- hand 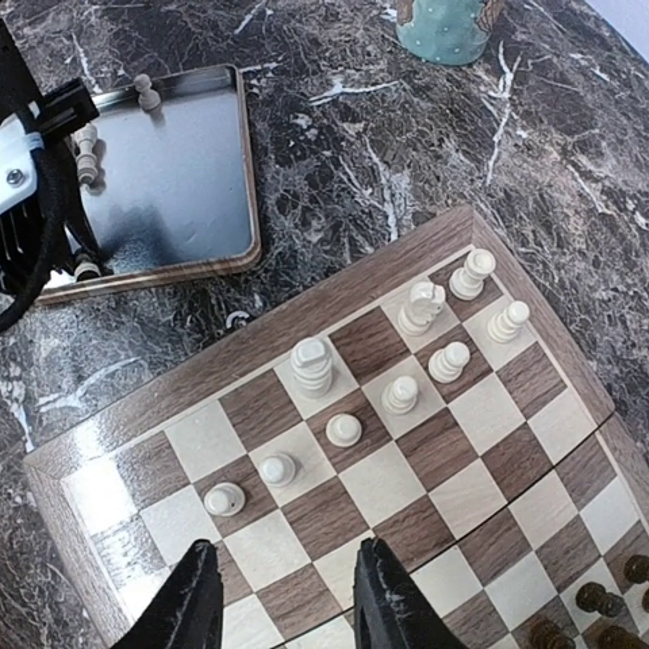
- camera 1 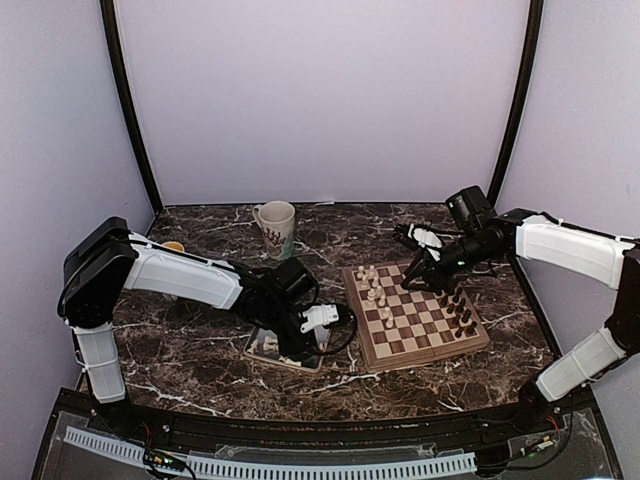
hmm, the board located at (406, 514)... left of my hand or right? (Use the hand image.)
Right.
